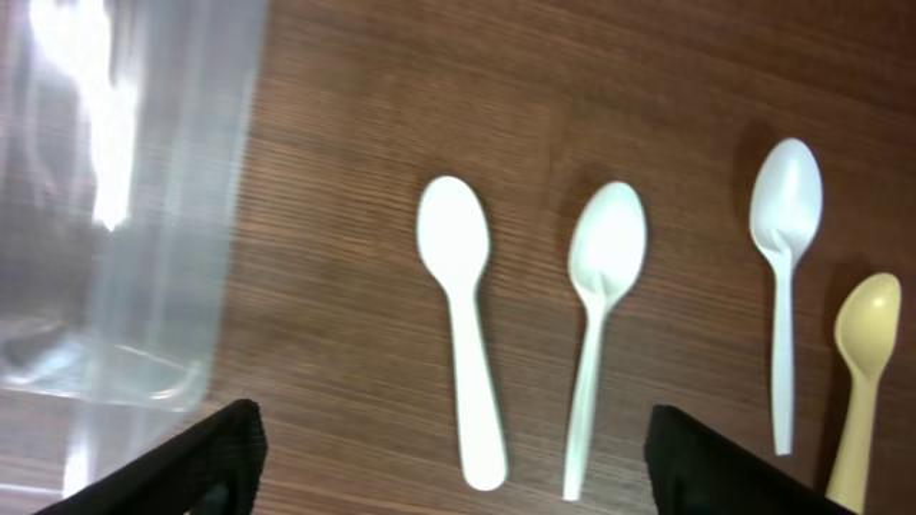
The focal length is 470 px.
the white plastic spoon at x=787, y=202 camera distance (cm): 23
the yellow spoon at x=869, y=314 z-depth (cm): 24
left or right the white plastic spoon at x=787, y=202: right
left or right the yellow spoon at x=869, y=314: right
